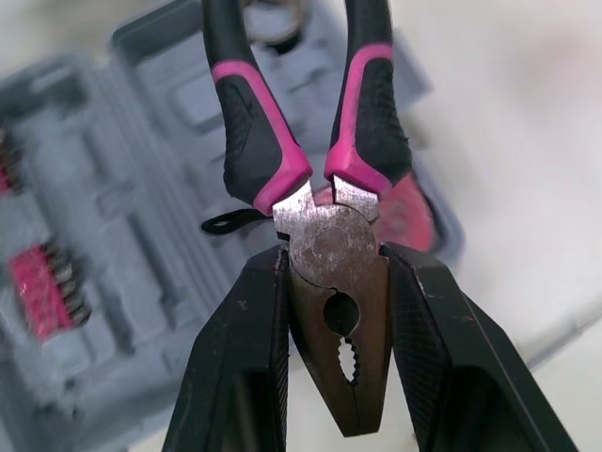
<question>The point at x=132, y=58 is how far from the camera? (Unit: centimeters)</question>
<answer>About 20.8 centimeters.</answer>
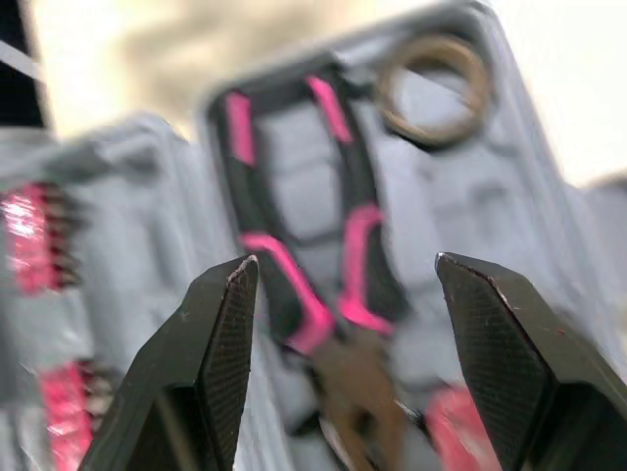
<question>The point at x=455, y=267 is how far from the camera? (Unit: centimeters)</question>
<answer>About 9.5 centimeters.</answer>
